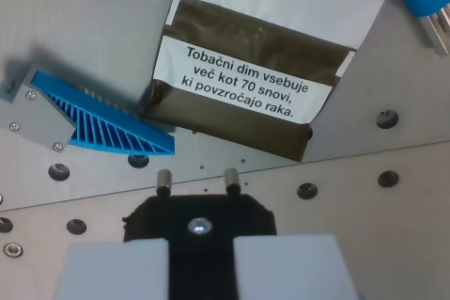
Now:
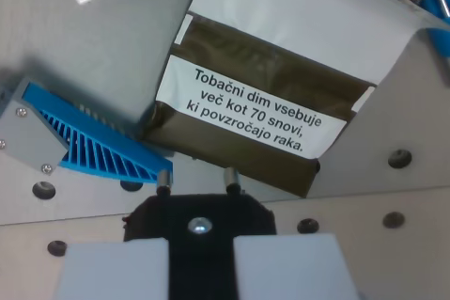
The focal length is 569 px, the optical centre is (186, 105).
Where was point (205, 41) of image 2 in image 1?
[193, 20]
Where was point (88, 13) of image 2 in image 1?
[86, 2]
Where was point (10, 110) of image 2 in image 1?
[21, 94]
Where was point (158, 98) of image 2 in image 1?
[155, 76]
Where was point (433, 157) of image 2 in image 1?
[419, 115]
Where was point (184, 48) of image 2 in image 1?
[175, 28]
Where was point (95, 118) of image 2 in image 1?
[99, 100]
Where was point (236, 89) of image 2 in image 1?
[226, 63]
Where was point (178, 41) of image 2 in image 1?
[169, 22]
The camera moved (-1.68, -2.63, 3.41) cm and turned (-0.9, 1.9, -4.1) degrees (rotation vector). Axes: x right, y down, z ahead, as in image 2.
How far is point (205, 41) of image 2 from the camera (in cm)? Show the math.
Match in image 1: (193, 20)
Lens distortion: small
Without the rotation = (193, 20) rotated by (0.9, -1.9, 4.1) degrees = (181, 11)
Parallax in y = 11 - 41 = -30 px
Pixels from centre = 11 - 105 = -94 px
Depth = (focal length × move down - pixels from centre × move ahead) / parallax = (569 × (-2.63) - (-94) × 3.41) / (-30) = (-1496.47 - (-320.54)) / (-30) = -1175.93 / (-30) = 39.2 cm
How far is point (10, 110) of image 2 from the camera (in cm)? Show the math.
Match in image 1: (21, 94)
Lens distortion: small
Without the rotation = (21, 94) rotated by (0.9, -1.9, 4.1) degrees = (2, 72)
Parallax in y = 72 - 110 = -38 px
Pixels from centre = 72 - 105 = -33 px
Depth = (focal length × move down - pixels from centre × move ahead) / parallax = (569 × (-2.63) - (-33) × 3.41) / (-38) = (-1496.47 - (-112.53)) / (-38) = -1383.94 / (-38) = 36.4 cm
